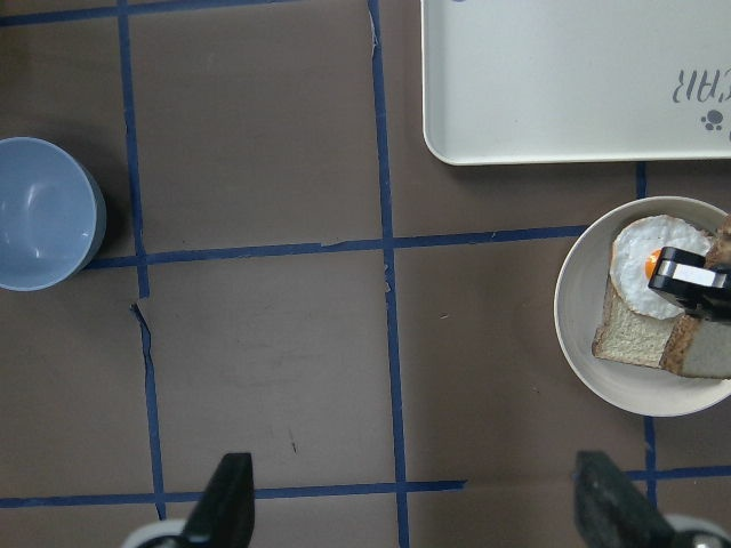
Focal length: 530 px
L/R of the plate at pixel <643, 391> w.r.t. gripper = right
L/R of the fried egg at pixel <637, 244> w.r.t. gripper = right
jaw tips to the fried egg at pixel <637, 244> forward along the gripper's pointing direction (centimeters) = 32.1
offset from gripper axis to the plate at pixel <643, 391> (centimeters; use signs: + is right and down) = [24.1, 8.7]
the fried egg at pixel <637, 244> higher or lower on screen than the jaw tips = higher
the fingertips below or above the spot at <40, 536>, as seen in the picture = above
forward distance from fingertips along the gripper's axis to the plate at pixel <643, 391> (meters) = 0.327
